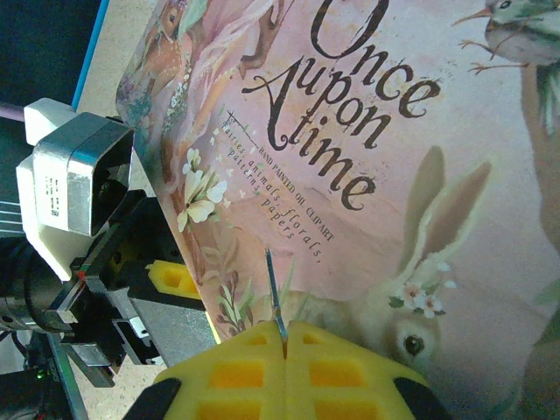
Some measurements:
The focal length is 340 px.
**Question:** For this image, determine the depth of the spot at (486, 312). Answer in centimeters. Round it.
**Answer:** 7 centimeters

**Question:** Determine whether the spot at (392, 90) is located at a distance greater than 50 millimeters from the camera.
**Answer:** Yep

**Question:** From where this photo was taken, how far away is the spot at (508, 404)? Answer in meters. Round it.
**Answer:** 0.07 meters

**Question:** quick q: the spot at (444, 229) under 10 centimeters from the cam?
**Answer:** Yep

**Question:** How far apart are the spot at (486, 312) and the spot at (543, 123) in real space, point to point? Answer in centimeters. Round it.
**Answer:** 4 centimeters

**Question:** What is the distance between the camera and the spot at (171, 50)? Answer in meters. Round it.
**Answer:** 0.18 meters

